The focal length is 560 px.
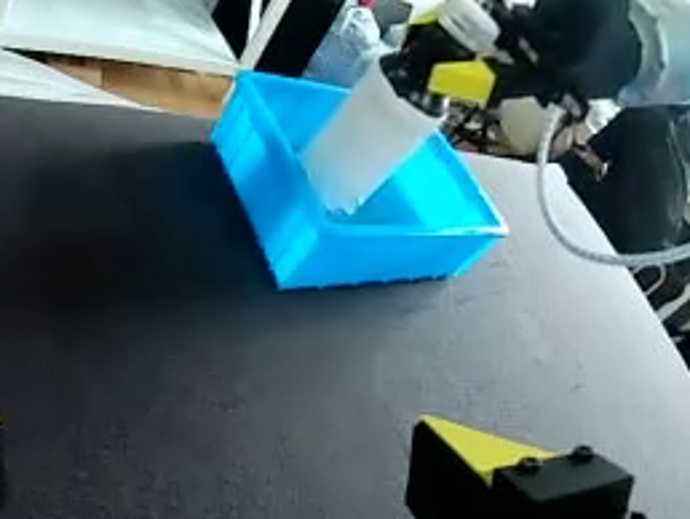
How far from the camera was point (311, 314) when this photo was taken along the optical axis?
411 mm

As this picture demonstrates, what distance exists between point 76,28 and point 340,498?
1.54 m

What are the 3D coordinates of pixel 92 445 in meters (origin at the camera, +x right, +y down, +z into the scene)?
(-0.125, 0.099, 0.259)

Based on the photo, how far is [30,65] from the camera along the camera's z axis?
1255 mm

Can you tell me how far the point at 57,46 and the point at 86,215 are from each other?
1.29 m

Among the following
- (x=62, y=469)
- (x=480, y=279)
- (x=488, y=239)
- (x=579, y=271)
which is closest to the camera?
(x=62, y=469)

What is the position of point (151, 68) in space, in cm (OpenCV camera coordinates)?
(-62.3, -63.5, 170.3)

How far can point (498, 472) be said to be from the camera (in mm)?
82

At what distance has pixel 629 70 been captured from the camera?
0.38 m

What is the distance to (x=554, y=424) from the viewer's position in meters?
0.51

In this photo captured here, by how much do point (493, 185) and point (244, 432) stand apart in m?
0.55

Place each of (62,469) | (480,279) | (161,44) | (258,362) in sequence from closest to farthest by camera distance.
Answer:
(62,469) < (258,362) < (480,279) < (161,44)

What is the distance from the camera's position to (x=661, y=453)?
23.78 inches

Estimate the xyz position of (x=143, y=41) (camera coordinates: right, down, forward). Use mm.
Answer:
(-590, -662, 1531)

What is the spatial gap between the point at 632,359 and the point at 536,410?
11.65 inches

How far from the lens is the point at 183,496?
27.2 cm

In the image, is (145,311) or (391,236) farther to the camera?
(391,236)

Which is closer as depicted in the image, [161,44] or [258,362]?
[258,362]

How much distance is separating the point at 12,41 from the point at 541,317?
143.1cm

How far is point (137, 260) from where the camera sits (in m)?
0.35

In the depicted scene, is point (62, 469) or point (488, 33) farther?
point (488, 33)

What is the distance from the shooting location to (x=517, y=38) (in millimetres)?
375

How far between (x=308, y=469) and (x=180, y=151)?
0.883ft
